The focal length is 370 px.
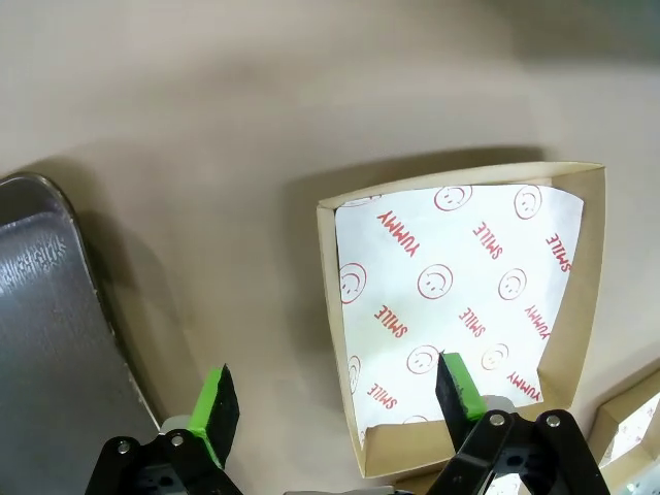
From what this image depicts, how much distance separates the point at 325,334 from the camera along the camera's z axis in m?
0.174

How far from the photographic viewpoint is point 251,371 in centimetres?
17.6

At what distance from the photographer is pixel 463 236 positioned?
0.544ft

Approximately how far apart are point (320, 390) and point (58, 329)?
143 mm

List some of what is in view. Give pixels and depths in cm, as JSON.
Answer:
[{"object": "empty paper-lined box", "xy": [464, 308], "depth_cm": 17.8}, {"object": "large dark tray", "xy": [52, 340], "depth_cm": 15.7}]

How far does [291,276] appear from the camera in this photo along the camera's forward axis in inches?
6.46

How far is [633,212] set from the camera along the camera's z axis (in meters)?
0.176

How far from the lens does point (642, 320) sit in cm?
20.3

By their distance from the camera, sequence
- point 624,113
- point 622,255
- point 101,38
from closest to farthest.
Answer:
point 101,38, point 624,113, point 622,255

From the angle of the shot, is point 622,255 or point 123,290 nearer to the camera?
point 123,290

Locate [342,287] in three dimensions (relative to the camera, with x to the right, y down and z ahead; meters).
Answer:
(0.006, 0.015, 0.167)

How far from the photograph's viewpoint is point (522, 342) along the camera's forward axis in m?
0.189

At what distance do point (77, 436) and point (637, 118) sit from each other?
1.305 feet

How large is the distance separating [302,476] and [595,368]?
0.213 meters

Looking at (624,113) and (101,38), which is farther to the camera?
(624,113)

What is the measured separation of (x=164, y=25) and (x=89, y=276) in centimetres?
10.9

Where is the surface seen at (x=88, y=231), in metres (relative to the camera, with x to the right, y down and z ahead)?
(-0.111, -0.010, 0.148)

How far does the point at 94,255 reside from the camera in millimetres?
151
